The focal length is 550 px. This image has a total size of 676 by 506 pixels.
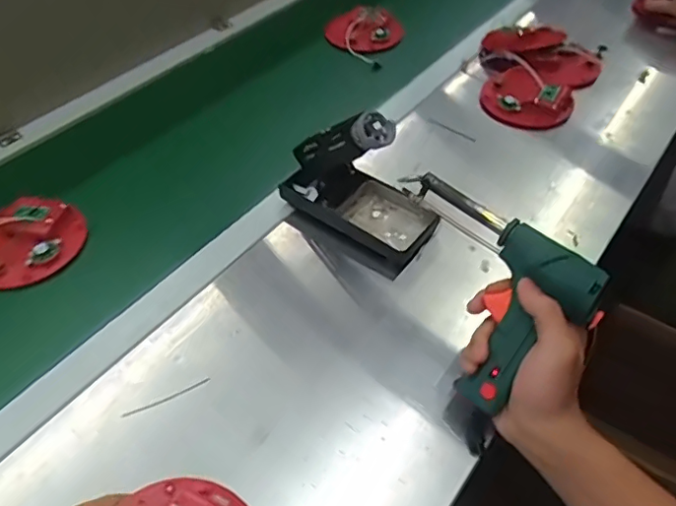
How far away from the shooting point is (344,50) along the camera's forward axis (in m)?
0.870

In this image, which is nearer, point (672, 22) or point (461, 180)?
point (461, 180)

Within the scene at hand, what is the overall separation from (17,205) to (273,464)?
415 millimetres

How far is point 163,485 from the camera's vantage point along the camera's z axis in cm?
39.1

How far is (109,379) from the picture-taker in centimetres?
48.2

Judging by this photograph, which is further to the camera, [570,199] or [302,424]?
[570,199]

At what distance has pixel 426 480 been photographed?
16.79 inches

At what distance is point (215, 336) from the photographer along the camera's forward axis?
1.661ft

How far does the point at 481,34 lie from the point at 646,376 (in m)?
0.616

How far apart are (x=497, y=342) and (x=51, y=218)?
477mm

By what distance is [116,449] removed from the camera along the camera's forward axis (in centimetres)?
43.8

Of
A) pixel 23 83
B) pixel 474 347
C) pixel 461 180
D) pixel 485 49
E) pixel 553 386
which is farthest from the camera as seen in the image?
pixel 23 83

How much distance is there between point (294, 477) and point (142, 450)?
0.124 meters

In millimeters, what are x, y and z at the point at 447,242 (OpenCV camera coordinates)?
(117, -11, 586)

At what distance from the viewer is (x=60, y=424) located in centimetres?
45.7

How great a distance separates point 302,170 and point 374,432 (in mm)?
301

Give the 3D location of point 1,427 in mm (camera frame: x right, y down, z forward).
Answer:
(-282, 147, 460)

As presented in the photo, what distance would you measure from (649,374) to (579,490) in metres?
0.592

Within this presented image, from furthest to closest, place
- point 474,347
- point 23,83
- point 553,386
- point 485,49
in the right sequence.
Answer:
1. point 23,83
2. point 485,49
3. point 474,347
4. point 553,386

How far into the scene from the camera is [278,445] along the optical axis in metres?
0.439

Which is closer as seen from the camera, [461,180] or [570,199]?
[570,199]

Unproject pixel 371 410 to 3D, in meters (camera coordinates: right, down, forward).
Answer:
(0.028, 0.132, 0.461)

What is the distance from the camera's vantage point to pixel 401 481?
425 mm
